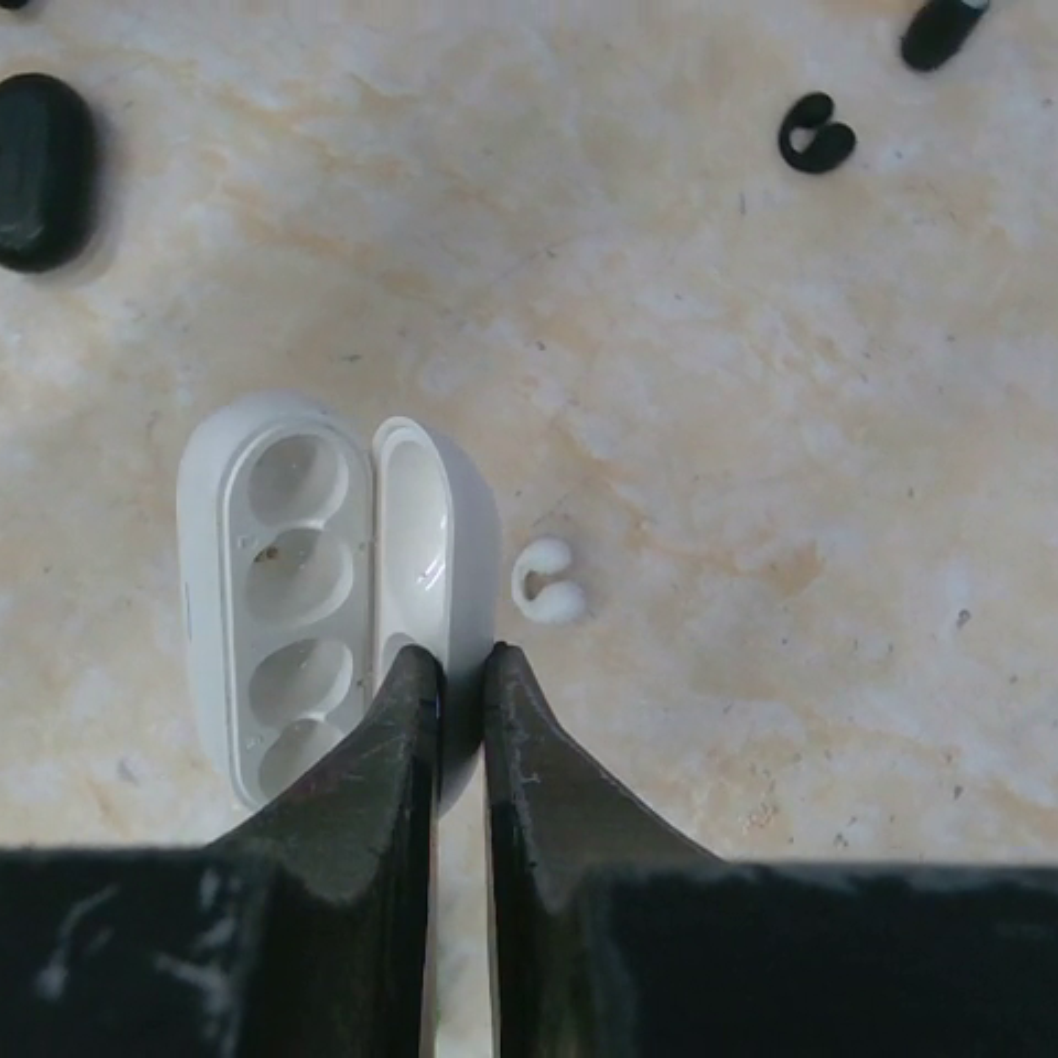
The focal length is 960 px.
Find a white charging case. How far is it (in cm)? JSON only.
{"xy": [340, 538], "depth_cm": 13.5}
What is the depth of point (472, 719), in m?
0.110
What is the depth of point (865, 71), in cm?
32.9
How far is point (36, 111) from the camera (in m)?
0.311
